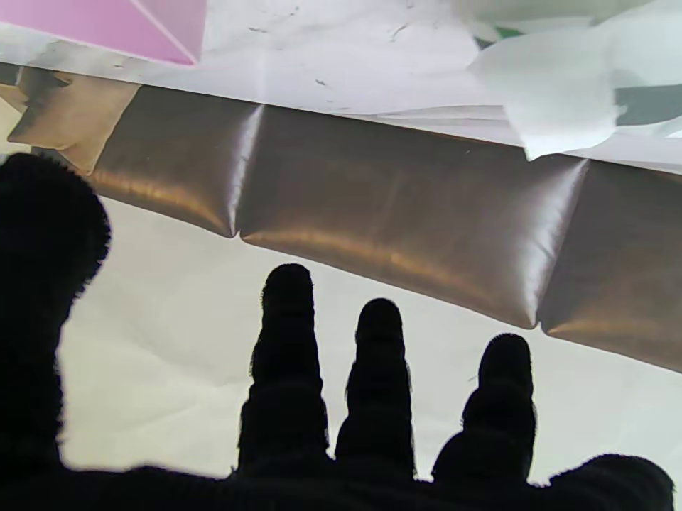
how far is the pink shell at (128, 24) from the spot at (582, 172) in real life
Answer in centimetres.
Roughly 41.1 cm.
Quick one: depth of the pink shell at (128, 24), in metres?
That's 0.179 m.
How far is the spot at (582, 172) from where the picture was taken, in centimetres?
It's 39.4 cm away.
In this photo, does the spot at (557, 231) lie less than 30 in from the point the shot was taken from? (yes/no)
yes
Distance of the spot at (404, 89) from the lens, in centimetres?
I'd say 32.5 cm.
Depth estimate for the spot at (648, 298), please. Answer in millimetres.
About 377 mm.
